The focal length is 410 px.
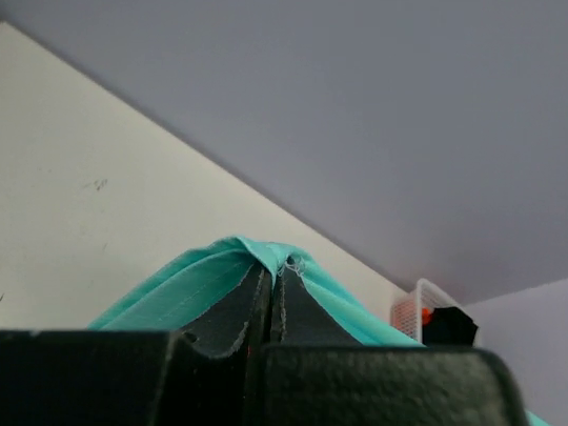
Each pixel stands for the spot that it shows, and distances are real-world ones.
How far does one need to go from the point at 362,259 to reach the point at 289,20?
605mm

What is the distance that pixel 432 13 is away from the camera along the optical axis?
1.731 ft

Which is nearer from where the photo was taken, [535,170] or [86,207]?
[86,207]

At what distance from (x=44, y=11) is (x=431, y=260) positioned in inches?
35.30

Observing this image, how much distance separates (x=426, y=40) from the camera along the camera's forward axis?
0.557m

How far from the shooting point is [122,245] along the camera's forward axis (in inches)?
25.05

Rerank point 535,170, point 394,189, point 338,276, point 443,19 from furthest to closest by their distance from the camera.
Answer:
point 338,276
point 394,189
point 535,170
point 443,19

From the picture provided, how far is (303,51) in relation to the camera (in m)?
0.608

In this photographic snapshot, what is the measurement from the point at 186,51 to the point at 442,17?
37.8 cm

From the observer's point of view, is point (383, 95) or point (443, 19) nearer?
point (443, 19)

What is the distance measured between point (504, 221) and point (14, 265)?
84.0 cm

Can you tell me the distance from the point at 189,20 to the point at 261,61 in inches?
4.66

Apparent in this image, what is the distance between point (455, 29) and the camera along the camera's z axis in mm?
538

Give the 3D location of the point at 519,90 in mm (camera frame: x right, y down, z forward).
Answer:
(343, -178, 588)

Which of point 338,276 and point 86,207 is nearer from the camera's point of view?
point 86,207

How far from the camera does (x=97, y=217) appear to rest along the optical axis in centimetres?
62.9

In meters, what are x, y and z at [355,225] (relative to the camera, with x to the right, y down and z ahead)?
(0.158, 0.028, 0.911)

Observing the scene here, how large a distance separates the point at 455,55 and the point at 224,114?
38.5 centimetres

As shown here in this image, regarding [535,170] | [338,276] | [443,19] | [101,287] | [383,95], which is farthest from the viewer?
[338,276]

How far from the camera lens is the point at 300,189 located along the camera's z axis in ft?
2.789

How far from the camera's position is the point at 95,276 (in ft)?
1.944

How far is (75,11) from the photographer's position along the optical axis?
0.631 meters

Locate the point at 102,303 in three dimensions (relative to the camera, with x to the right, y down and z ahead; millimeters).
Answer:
(-256, 128, 584)
